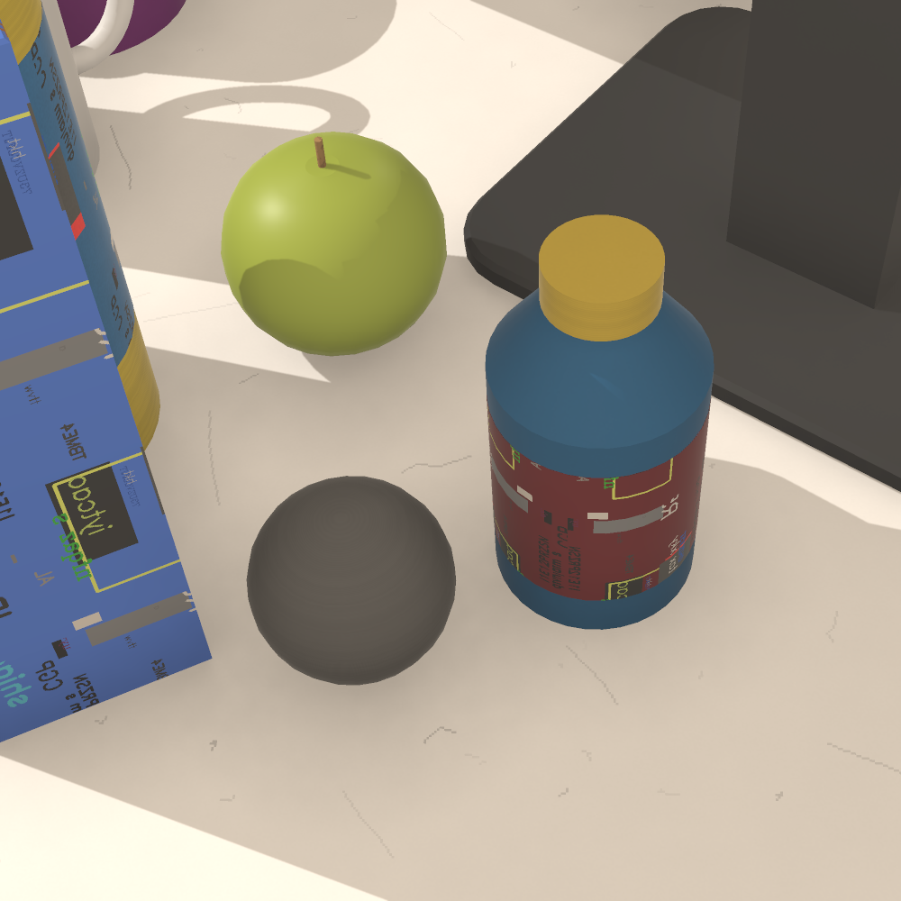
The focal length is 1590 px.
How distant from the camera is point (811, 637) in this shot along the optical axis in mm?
447

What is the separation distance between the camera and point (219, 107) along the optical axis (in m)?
0.608

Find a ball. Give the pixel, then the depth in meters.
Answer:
(350, 580), 0.405 meters

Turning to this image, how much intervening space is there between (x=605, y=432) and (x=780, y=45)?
149mm

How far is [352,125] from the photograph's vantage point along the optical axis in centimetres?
59.7

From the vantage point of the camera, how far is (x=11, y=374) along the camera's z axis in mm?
345

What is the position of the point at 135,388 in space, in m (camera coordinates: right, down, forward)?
(-0.096, -0.019, 0.487)

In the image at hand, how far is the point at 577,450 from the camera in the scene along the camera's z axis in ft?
1.282

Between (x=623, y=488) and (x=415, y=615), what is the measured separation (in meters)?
0.063

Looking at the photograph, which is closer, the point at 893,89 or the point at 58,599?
the point at 58,599

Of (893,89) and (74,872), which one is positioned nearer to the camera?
(74,872)

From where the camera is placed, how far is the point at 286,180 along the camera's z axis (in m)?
0.482

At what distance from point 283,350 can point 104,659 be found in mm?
136

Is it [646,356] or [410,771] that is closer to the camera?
[646,356]

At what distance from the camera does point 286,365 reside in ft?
1.716

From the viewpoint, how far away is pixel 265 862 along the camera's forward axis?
1.358 feet

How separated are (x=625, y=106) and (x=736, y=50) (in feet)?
0.172

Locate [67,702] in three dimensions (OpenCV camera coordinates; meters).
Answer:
(-0.106, 0.069, 0.439)
